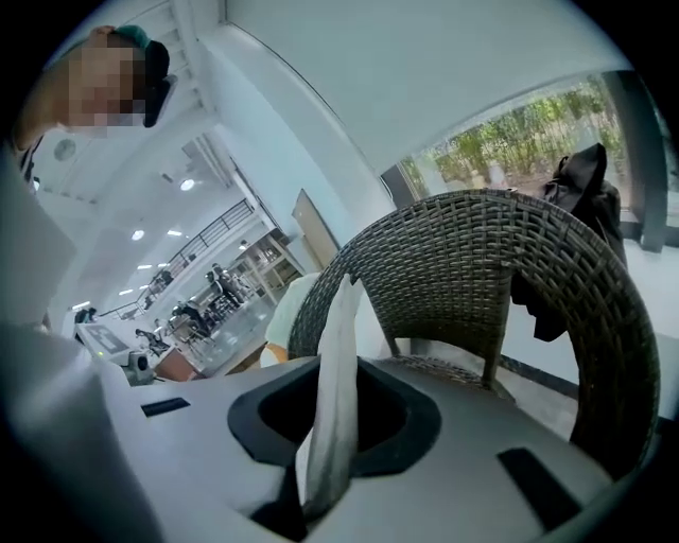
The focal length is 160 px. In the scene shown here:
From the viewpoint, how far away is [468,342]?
0.732 ft

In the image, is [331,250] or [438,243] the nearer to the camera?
[438,243]

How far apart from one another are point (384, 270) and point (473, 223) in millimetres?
186

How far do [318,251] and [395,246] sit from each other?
1273 millimetres

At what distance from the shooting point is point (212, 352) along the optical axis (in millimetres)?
2023

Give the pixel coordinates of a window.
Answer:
[509,138]

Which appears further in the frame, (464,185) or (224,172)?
(224,172)

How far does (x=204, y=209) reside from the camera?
485.8 cm

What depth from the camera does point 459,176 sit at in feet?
2.222

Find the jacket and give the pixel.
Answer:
(577, 190)

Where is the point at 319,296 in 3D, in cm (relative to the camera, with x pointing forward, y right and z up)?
(40.0, -4.9, -5.4)

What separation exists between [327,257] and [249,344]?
1.302 metres

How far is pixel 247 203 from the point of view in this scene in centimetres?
545.4

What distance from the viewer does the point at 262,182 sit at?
1.695 m

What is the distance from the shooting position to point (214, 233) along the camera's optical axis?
531.4 cm

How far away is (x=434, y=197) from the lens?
20.5cm

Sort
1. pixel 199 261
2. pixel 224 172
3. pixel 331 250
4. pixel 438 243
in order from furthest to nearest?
pixel 199 261 > pixel 224 172 > pixel 331 250 > pixel 438 243

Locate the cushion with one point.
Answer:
(337, 349)

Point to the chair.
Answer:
(509, 266)

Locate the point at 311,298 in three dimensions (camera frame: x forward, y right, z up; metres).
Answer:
(0.406, -0.072, -0.060)

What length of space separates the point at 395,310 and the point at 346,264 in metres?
0.150
